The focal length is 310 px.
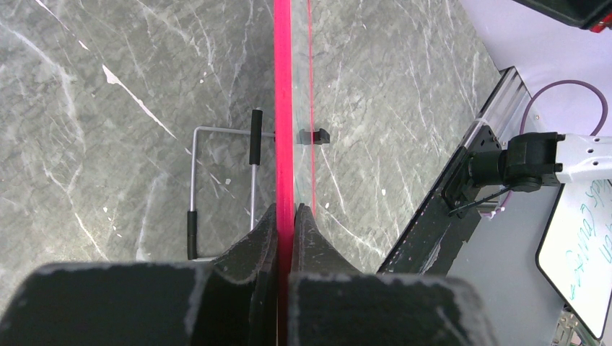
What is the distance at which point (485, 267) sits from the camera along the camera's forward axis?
1.943 ft

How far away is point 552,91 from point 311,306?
87.6 cm

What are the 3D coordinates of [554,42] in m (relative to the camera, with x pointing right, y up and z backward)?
(0.500, 0.267, -0.618)

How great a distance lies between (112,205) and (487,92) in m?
0.696

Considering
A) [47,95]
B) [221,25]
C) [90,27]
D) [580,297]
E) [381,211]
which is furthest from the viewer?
[580,297]

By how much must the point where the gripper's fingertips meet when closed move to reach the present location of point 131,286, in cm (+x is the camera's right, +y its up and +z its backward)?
(-1.2, 0.6, 11.7)

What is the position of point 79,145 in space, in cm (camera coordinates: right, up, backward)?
(-22.2, 2.9, -30.4)

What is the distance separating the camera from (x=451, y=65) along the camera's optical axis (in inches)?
23.35

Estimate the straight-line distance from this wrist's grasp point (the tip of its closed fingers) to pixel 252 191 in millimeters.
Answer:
238

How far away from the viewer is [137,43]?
0.334 metres

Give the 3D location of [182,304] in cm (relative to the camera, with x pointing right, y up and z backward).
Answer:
(-1.2, -1.3, -3.2)

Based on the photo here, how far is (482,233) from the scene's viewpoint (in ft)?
1.953

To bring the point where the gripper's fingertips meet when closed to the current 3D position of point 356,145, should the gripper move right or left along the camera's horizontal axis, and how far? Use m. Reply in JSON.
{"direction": "right", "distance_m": 0.084}

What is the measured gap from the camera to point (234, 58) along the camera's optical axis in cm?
38.6

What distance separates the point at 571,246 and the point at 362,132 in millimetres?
680

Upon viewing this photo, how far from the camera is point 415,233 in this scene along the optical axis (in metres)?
0.511

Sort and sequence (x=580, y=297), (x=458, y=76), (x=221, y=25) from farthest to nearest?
(x=580, y=297)
(x=458, y=76)
(x=221, y=25)

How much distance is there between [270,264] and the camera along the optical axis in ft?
0.264

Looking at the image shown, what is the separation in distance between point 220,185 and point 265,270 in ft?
1.008

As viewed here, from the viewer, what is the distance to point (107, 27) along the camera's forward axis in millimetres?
322

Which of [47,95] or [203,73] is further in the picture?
[203,73]

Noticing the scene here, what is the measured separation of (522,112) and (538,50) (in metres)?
0.133

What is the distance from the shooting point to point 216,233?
361 millimetres

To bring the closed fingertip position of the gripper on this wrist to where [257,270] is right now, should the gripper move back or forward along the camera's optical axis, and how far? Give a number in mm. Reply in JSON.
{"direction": "back", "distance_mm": 77}

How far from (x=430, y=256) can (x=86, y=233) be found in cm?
48.6

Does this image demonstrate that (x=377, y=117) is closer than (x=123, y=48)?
No

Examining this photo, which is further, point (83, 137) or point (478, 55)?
point (478, 55)
